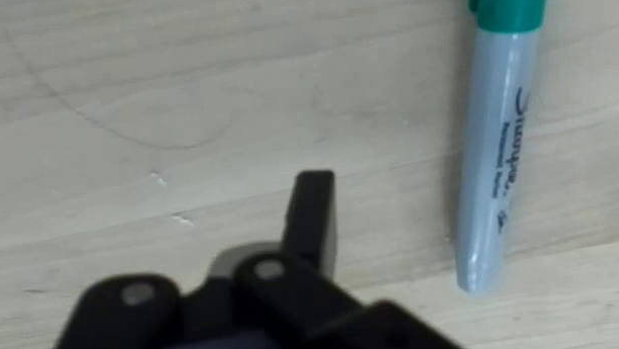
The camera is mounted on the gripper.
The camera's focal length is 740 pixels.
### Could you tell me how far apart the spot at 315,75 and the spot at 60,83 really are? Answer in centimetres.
I'd say 7.7 cm.

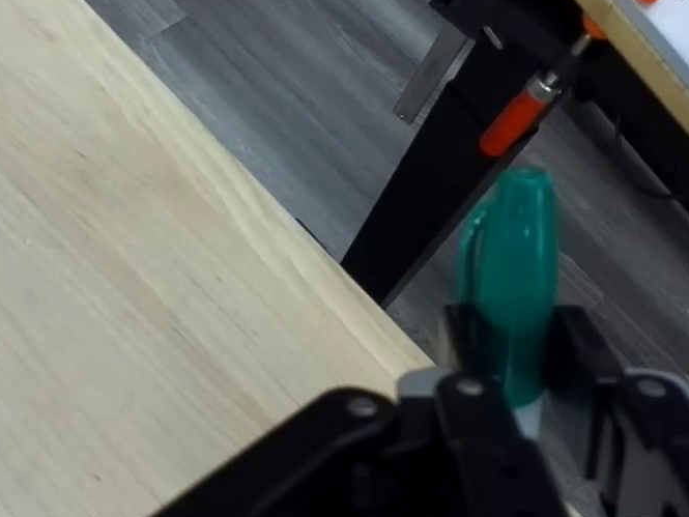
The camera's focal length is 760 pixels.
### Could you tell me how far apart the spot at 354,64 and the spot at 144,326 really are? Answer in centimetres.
I'd say 127.1 cm.

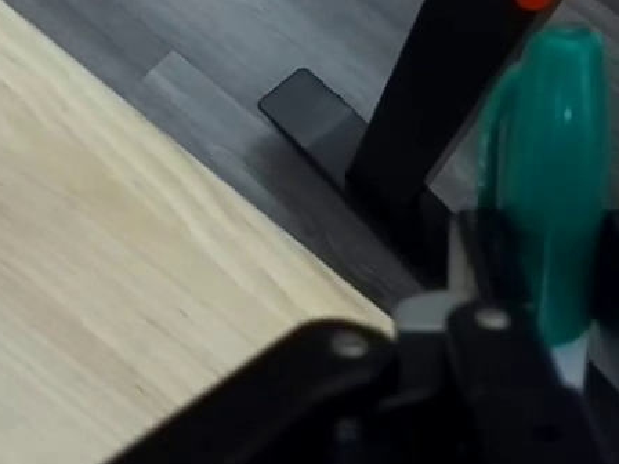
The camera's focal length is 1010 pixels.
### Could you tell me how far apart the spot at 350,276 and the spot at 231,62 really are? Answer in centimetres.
I'd say 31.8 cm.

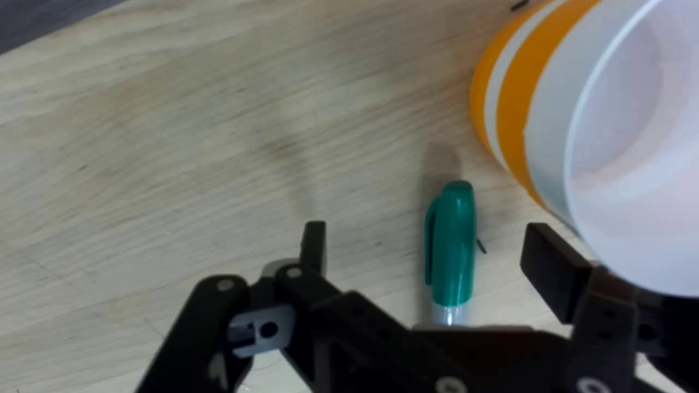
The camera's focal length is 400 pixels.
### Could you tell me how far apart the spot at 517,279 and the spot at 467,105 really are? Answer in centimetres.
I'd say 8.5 cm.

